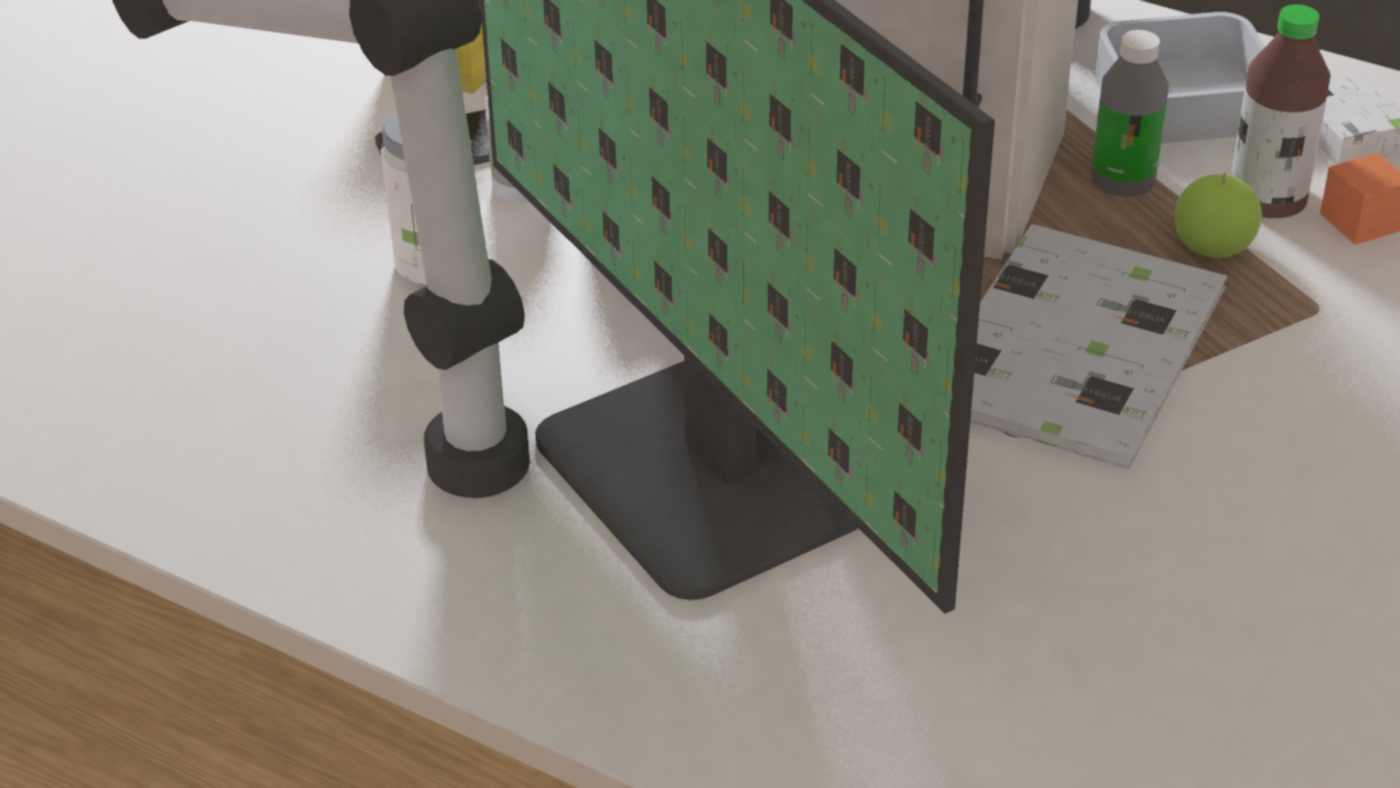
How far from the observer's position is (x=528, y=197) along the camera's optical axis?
70.58 inches

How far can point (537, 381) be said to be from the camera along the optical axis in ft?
5.897

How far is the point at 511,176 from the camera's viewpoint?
180.7 centimetres

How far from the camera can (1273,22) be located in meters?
2.350

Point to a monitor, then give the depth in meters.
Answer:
(760, 271), 1.502 meters

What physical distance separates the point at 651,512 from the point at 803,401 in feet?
0.655

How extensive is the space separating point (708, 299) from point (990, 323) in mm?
326

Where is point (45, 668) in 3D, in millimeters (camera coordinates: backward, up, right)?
(-2485, -288, -686)

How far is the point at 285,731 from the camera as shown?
241.3 cm

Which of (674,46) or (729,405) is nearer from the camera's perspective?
(674,46)

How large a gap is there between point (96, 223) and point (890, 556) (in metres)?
0.815

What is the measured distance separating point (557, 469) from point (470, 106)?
1.633 feet

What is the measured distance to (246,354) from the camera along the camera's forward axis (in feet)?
5.992

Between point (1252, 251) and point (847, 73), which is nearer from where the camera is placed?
point (847, 73)

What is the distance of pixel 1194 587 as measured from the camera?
1.620 metres

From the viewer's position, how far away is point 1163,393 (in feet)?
5.768

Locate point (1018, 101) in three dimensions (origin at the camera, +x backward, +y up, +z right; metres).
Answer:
(-1.823, 0.225, 0.245)

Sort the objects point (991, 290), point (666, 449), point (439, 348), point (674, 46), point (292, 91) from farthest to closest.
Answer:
point (292, 91) > point (991, 290) > point (666, 449) > point (439, 348) > point (674, 46)

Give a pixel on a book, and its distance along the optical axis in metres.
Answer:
(1086,343), 1.805 metres
